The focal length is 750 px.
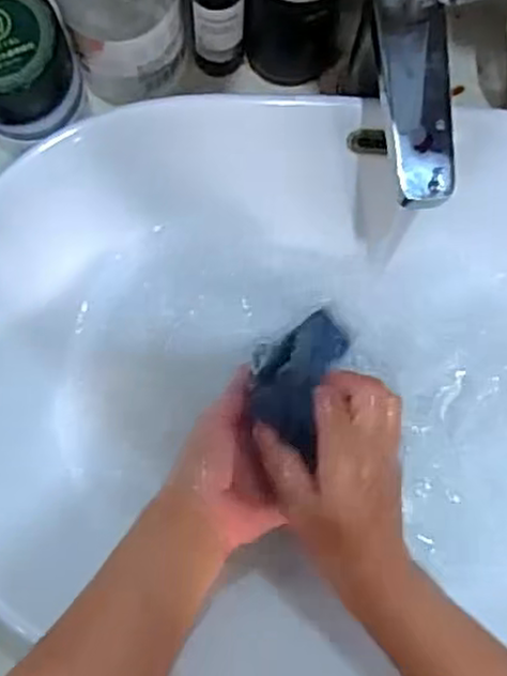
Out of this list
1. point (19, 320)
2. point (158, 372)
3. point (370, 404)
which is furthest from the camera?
point (158, 372)

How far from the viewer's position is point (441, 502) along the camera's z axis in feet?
1.892

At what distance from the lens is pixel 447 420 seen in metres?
0.587

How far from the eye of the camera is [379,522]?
436mm

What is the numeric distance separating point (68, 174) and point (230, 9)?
153mm

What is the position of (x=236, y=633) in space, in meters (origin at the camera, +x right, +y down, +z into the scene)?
(-0.011, 0.197, 0.491)

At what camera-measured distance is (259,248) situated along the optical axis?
579 millimetres

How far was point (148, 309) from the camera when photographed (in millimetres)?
566

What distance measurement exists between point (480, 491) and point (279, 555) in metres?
0.162

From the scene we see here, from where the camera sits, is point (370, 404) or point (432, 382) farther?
point (432, 382)

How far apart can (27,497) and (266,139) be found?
0.308m

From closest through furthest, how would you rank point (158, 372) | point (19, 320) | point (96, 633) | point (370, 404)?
1. point (96, 633)
2. point (370, 404)
3. point (19, 320)
4. point (158, 372)

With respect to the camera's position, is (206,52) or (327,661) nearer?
(327,661)

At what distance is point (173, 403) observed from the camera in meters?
0.572

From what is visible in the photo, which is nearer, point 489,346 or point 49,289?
point 49,289

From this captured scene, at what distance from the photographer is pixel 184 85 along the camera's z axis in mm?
567

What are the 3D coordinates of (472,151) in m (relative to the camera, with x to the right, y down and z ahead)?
(0.160, -0.137, 0.576)

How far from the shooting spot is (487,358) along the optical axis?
590 mm

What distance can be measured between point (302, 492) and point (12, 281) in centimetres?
24.4

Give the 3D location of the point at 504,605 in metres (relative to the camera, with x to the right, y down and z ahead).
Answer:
(0.182, 0.195, 0.550)

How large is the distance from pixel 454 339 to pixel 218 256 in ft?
0.633

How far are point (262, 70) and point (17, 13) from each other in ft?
0.579

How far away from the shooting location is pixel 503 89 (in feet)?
1.868
